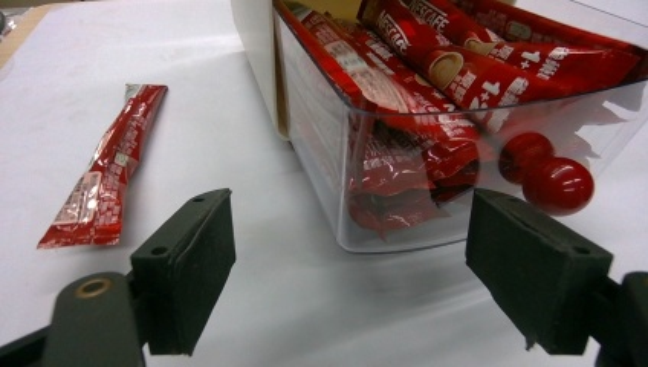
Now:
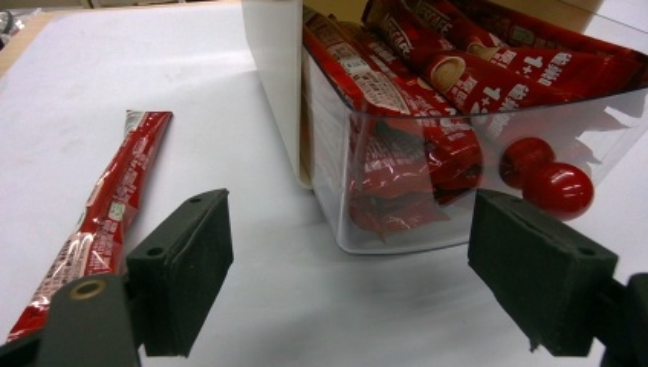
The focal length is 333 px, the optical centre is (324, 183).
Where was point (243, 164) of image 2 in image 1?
[232, 127]
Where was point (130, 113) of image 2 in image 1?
[129, 86]
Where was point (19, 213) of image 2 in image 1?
[34, 168]
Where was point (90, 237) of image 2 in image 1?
[100, 175]
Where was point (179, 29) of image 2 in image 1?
[172, 17]
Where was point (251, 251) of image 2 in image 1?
[238, 193]
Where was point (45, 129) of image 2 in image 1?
[51, 102]
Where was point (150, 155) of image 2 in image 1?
[148, 118]
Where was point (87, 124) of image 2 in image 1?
[90, 97]
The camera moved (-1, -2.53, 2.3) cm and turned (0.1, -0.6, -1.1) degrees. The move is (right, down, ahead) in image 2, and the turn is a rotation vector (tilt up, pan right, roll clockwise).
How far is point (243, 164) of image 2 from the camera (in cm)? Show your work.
In image 1: (232, 127)
Lens distortion: small
With the camera's turn undone = (232, 127) rotated by (-0.1, 0.6, 1.1) degrees = (237, 126)
Shift in y = 126 - 164 = -38 px
Pixels from centre = 126 - 183 = -57 px
Depth = (focal length * move down - pixels from centre * move ahead) / shift = (333 * (-2.53) - (-57) * 2.3) / (-38) = (-842.49 - (-131.1)) / (-38) = -711.39 / (-38) = 18.7 cm
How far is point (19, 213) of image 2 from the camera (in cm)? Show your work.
In image 1: (34, 168)
Lens distortion: small
With the camera's turn undone = (34, 168) rotated by (-0.1, 0.6, 1.1) degrees = (40, 163)
Shift in y = 163 - 213 = -50 px
Pixels from centre = 163 - 183 = -20 px
Depth = (focal length * move down - pixels from centre * move ahead) / shift = (333 * (-2.53) - (-20) * 2.3) / (-50) = (-842.49 - (-46)) / (-50) = -796.49 / (-50) = 15.9 cm
